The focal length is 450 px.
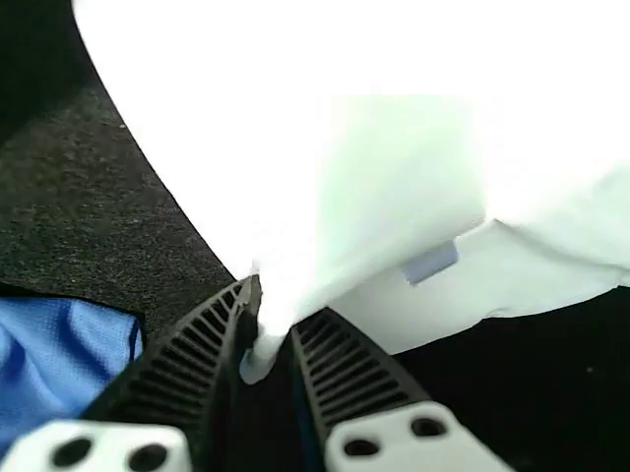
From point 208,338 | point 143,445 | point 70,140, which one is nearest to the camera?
point 143,445

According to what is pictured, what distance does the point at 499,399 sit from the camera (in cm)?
20.3

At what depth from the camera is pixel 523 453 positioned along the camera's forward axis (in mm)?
215

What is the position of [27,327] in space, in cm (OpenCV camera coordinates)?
(-10.9, 3.9, 17.7)

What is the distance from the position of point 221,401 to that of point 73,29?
11.6cm

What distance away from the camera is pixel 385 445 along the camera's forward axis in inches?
2.89

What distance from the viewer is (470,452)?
0.072 meters

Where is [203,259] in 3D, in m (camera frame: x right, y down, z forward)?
(-0.039, 0.011, 0.174)

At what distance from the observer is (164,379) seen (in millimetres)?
90

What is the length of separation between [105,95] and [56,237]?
0.188ft

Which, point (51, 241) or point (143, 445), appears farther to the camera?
point (51, 241)

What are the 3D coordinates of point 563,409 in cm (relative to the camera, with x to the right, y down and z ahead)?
(11.8, 8.2, 20.5)

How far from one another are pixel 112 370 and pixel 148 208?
0.074 meters

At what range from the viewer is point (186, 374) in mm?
92

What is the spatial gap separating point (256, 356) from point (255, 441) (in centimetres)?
10.9

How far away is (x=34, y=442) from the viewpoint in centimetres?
7.1

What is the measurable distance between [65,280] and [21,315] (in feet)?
0.075

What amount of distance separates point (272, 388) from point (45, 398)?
0.096 metres

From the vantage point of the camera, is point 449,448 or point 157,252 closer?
point 449,448

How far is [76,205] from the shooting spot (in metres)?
0.160

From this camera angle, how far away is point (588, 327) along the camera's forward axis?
7.39 inches

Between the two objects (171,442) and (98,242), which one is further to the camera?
(98,242)

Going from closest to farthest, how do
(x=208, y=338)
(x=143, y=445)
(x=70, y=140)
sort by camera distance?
(x=143, y=445) → (x=208, y=338) → (x=70, y=140)
